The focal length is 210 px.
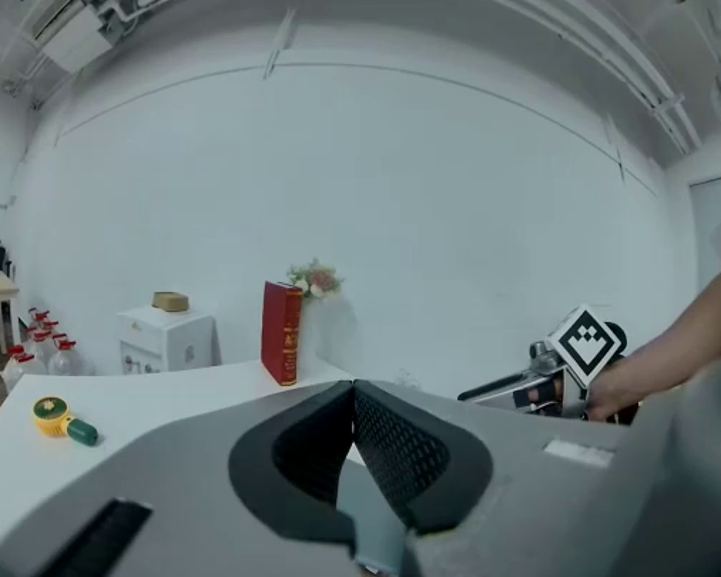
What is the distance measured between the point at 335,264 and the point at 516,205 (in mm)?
910

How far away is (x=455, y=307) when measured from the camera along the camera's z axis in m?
0.892

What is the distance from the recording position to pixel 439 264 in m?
0.876

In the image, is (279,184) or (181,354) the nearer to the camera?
(181,354)

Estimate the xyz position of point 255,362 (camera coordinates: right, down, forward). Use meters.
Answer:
(-0.347, 0.253, 0.667)

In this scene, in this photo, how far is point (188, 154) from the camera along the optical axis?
2.592 ft

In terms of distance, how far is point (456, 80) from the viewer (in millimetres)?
816

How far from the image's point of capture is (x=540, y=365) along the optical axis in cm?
22.0

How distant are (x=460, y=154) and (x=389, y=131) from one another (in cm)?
35.0

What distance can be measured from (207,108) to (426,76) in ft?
3.917

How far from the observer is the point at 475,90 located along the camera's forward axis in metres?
0.824

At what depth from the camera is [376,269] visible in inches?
34.16

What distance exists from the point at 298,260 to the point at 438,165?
29.15 inches

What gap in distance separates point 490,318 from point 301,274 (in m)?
0.836

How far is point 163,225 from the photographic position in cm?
81.5

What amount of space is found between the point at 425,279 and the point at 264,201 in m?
0.761

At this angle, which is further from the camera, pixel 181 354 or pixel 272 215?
pixel 272 215

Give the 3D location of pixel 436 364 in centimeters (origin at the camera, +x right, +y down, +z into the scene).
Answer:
(33.4, 33.6, 90.9)

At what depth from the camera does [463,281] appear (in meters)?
0.885

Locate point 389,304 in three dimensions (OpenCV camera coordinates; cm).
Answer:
(11.9, 6.5, 88.0)

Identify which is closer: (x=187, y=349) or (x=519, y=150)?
(x=187, y=349)
